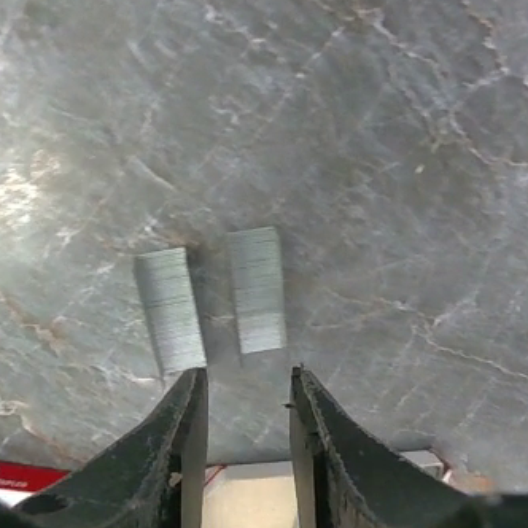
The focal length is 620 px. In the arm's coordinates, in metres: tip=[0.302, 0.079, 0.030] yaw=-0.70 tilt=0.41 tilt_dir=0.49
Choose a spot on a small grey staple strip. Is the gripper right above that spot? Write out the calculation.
Small grey staple strip: at (166, 295)
Spot straight below the gripper: (235, 342)
Error right in the picture ~ -0.018 m
Error up in the picture ~ 0.016 m
Picture right, in the arm's axes = (cos(yaw), sin(yaw)) = (cos(-0.70), sin(-0.70)) = (0.765, -0.644)
Picture up, in the arm's axes = (-sin(yaw), cos(yaw)) = (0.644, 0.765)
Move = error right * picture right + error up * picture up = -0.018 * (0.765, -0.644) + 0.016 * (0.644, 0.765) = (-0.003, 0.024) m
Target = tip + move = (0.302, 0.079) + (-0.003, 0.024) = (0.299, 0.103) m
Distance to move = sqrt((-0.003)**2 + 0.024**2) = 0.024 m
Lined up (within 0.02 m)? 0.024 >= 0.02, so no
